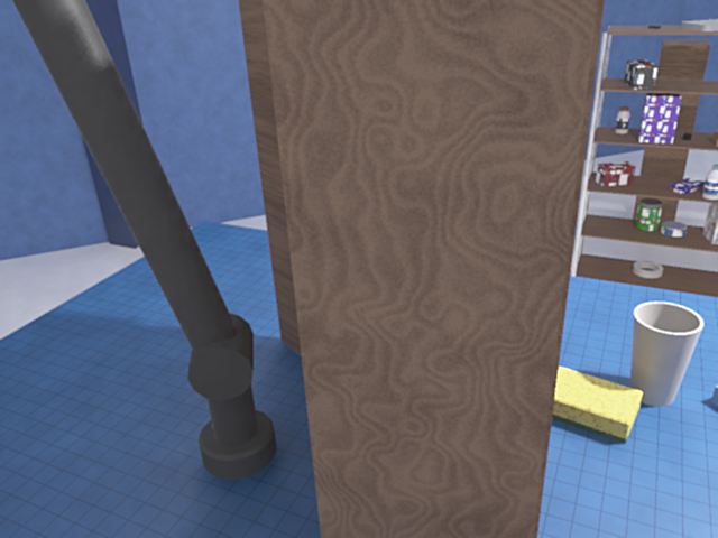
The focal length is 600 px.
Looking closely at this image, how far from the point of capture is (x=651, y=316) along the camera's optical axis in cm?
71.9

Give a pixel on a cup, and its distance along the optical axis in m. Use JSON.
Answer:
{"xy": [662, 350], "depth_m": 0.669}

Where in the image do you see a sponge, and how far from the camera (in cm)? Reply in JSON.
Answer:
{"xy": [596, 405], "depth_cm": 67.3}

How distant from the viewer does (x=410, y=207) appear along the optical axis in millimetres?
329

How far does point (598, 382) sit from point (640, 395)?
4.5 cm

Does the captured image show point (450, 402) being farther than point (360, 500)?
No

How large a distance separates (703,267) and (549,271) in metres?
2.474

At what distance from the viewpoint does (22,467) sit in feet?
2.198

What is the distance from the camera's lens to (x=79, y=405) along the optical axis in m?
0.764

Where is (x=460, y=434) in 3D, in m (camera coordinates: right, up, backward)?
(0.066, -0.108, -0.393)

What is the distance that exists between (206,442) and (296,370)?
0.189m

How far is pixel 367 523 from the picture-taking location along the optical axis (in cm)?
45.1

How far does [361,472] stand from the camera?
42.8 centimetres

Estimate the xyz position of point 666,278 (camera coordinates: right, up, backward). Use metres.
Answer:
(1.203, -0.037, -2.358)

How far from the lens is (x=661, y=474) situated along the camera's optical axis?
0.619 meters

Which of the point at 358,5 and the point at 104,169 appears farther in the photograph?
the point at 104,169

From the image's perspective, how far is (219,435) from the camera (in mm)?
634

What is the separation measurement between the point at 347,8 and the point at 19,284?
8.958 feet

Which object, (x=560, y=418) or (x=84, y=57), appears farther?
(x=560, y=418)
